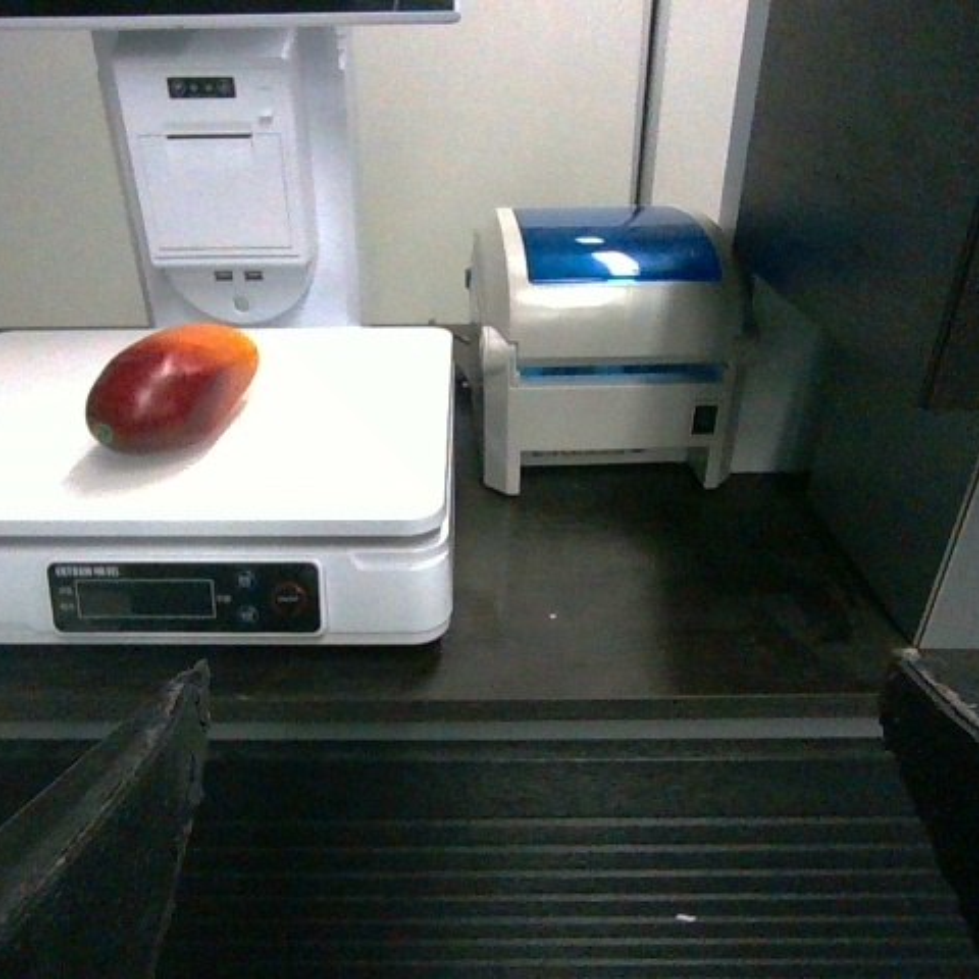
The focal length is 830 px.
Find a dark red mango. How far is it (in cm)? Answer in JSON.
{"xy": [170, 388], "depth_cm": 40.8}
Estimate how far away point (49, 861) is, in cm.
6.9
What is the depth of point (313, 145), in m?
0.624
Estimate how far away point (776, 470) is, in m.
0.593
